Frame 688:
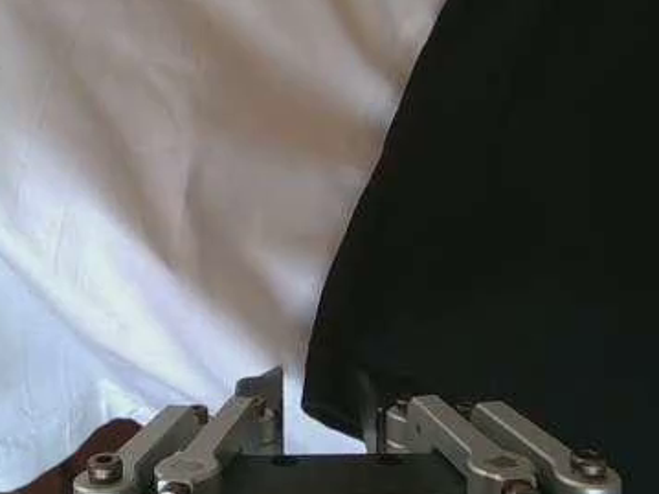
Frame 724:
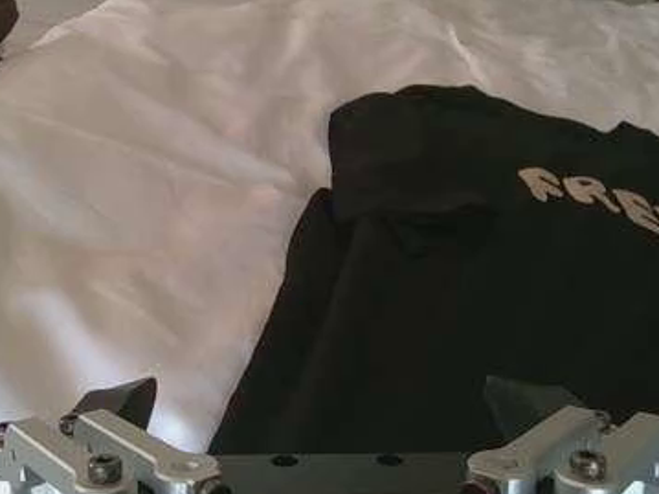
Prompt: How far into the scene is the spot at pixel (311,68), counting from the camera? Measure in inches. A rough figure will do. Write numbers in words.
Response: Twenty-eight inches

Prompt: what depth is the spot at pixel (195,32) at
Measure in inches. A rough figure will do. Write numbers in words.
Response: Twenty-eight inches

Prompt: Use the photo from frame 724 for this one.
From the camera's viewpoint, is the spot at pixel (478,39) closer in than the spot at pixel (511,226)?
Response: Nope

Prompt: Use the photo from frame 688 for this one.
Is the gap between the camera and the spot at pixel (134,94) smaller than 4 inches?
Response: Nope

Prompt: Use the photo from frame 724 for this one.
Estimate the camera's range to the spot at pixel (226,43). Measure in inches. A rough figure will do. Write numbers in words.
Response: Twenty-eight inches

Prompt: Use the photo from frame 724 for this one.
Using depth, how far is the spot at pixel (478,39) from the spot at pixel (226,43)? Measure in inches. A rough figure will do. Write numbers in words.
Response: Sixteen inches

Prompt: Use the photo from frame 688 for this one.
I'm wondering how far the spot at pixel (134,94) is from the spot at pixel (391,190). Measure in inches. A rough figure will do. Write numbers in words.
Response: Four inches

